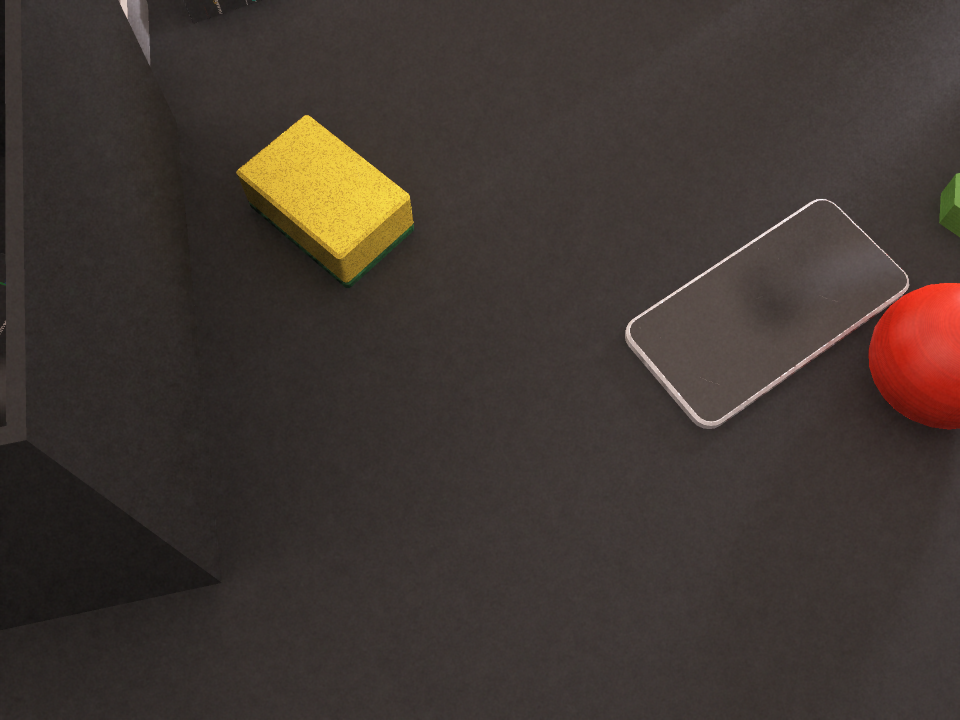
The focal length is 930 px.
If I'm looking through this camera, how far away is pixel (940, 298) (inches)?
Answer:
18.3 in
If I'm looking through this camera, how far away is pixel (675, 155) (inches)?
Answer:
22.9 in
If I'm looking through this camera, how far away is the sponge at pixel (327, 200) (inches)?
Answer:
20.7 in
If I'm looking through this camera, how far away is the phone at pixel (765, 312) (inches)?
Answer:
20.7 in
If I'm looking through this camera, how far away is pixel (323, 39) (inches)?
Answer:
24.5 in
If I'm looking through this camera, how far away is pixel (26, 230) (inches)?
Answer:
12.1 in
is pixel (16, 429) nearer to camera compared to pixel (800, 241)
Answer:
yes
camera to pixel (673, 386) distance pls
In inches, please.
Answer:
20.0 in
